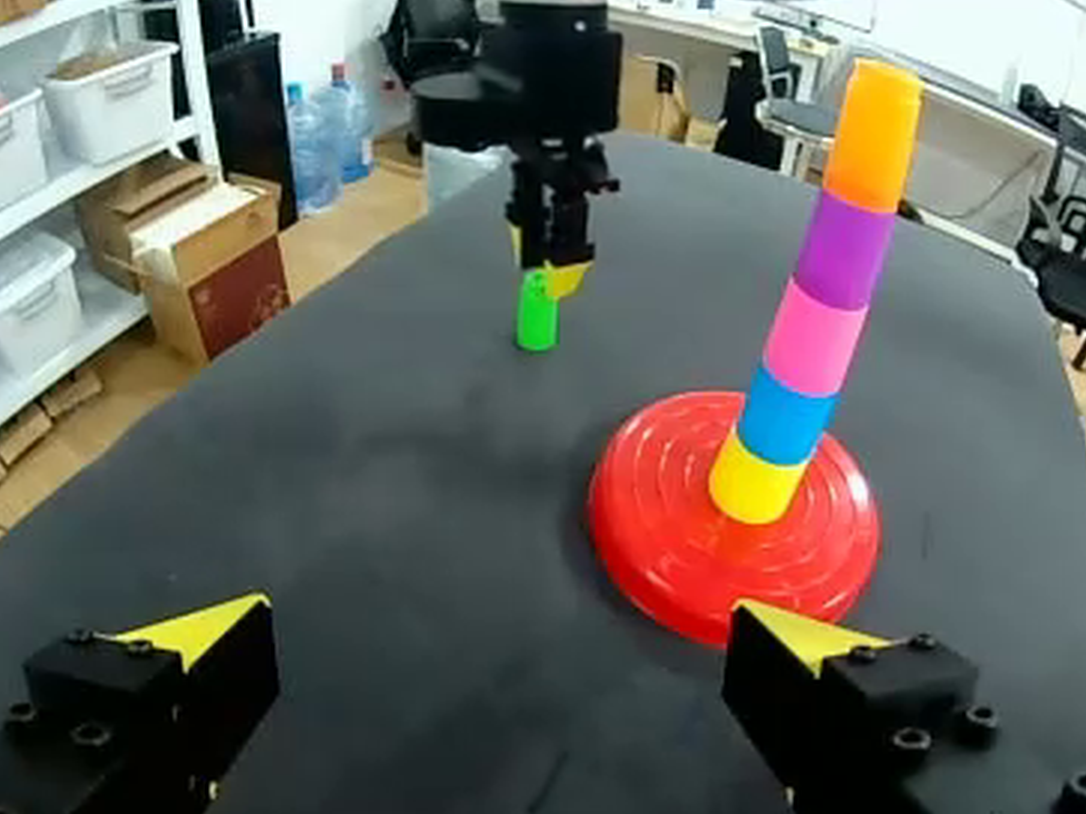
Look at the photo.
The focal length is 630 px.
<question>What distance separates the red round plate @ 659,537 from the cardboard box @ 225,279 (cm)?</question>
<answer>Approx. 136.1 centimeters</answer>
